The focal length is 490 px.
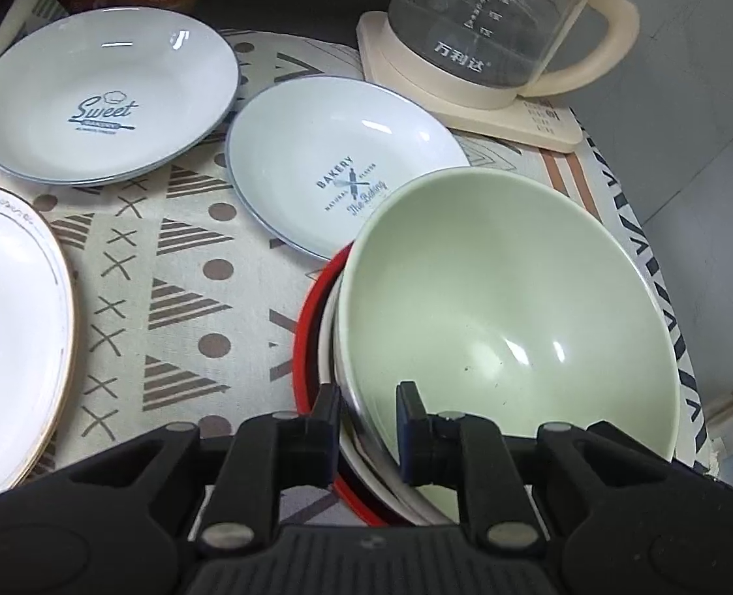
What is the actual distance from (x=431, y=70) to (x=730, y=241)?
805 millimetres

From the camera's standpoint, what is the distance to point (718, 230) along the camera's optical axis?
31.74 inches

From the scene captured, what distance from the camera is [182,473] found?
0.270ft

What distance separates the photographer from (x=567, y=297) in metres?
0.212

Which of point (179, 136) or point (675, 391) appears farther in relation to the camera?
point (179, 136)

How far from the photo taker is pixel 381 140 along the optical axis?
35.7cm

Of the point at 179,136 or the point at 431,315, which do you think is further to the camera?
the point at 179,136

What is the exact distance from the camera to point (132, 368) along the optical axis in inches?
9.22

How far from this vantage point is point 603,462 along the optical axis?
0.278ft

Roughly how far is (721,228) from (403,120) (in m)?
0.831

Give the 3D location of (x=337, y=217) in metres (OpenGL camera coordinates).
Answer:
(-0.019, 0.053, -0.317)

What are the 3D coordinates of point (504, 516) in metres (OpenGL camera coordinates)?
(0.021, -0.033, -0.066)

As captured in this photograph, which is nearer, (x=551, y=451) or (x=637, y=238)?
(x=551, y=451)

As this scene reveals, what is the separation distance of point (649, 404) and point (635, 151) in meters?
0.759

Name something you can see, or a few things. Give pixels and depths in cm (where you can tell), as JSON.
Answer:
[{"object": "red-rimmed bowl", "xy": [311, 365]}, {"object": "patterned cloth", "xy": [167, 248], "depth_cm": 27.1}]

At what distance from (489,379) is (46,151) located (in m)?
0.319

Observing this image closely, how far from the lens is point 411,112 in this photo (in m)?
0.355

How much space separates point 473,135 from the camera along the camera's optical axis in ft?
1.337
